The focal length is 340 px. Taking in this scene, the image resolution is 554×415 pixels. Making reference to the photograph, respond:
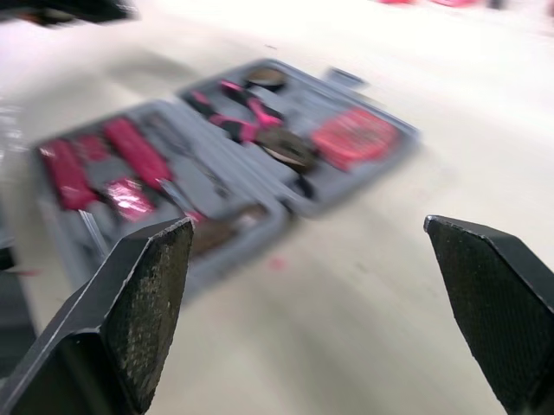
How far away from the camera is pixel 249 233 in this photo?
7.66 inches

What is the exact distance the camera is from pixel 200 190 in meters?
0.23

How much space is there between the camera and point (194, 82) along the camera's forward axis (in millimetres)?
364

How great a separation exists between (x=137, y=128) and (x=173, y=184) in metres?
0.09

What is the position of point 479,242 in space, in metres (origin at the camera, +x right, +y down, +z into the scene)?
(0.046, 0.008, 0.075)

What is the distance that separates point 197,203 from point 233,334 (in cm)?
8.8

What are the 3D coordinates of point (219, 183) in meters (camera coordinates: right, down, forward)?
(-0.038, -0.016, 0.231)

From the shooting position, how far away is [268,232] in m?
0.20

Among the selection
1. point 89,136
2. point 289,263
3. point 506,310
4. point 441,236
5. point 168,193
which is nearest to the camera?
point 506,310

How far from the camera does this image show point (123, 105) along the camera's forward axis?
0.34m

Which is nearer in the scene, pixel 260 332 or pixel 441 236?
pixel 441 236

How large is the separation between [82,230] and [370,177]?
188 mm

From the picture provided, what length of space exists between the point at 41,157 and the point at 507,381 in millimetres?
309

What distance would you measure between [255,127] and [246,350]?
0.17 m

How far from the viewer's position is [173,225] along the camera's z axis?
8.7 centimetres

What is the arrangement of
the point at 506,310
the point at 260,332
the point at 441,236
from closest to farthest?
the point at 506,310 < the point at 441,236 < the point at 260,332

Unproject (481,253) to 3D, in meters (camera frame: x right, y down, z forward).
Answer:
(0.046, 0.011, 0.074)

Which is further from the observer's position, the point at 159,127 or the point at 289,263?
the point at 159,127

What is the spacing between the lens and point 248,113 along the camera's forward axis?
292 mm

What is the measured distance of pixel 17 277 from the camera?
0.20 meters

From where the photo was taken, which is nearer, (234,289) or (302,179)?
(234,289)

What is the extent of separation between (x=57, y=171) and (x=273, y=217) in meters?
0.17

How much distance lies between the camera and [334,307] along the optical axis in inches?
6.86
